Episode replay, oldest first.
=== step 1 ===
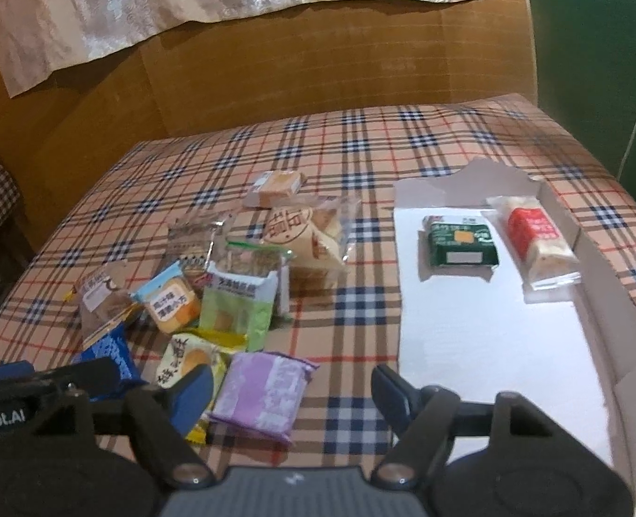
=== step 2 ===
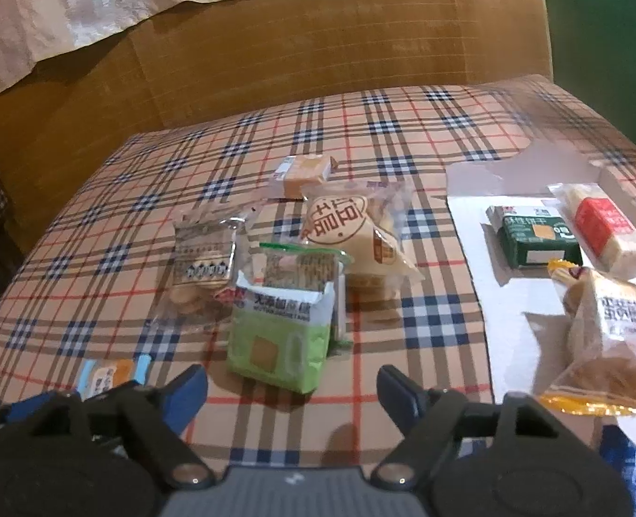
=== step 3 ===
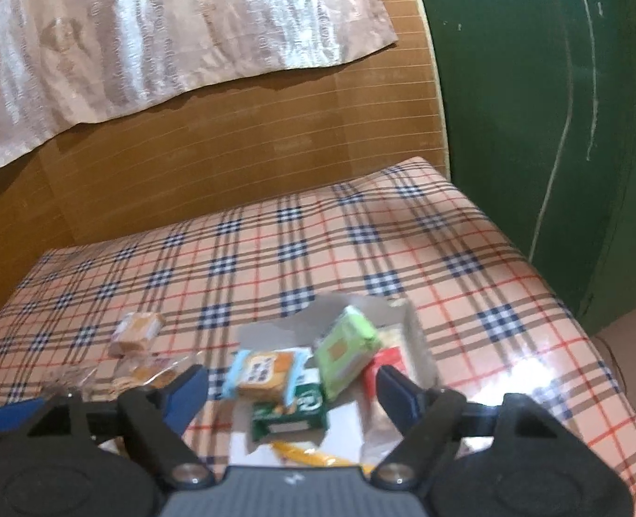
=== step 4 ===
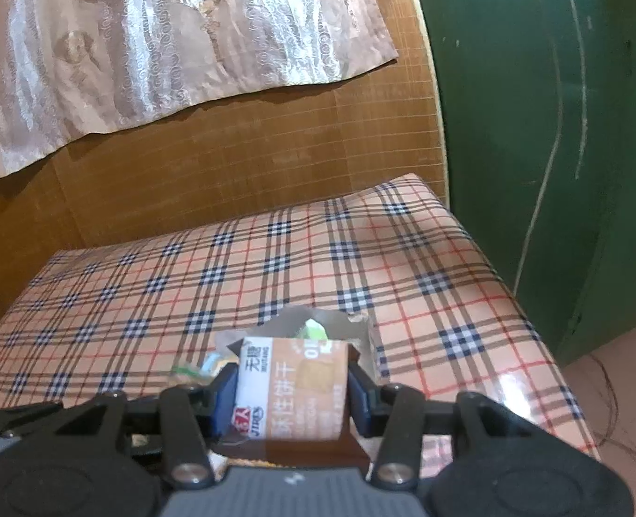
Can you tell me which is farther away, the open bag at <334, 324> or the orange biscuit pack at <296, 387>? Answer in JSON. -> {"result": "open bag"}
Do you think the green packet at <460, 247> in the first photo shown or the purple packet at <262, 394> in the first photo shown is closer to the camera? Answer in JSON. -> {"result": "purple packet"}
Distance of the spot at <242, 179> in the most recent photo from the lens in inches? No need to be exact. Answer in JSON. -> {"result_in": 32}
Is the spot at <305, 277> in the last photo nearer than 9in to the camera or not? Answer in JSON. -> {"result": false}
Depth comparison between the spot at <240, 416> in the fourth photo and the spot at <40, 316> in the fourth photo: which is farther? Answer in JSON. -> {"result": "spot at <40, 316> in the fourth photo"}
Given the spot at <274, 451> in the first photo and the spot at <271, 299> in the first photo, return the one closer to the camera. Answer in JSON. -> {"result": "spot at <274, 451> in the first photo"}
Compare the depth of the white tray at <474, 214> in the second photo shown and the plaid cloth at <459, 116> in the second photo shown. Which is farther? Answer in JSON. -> {"result": "plaid cloth"}
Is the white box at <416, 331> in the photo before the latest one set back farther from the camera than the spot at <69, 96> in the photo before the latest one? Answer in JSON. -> {"result": false}
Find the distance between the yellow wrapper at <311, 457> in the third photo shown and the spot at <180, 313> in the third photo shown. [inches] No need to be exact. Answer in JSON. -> {"result_in": 11}
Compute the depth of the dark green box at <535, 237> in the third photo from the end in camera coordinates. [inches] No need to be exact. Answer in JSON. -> {"result_in": 8}
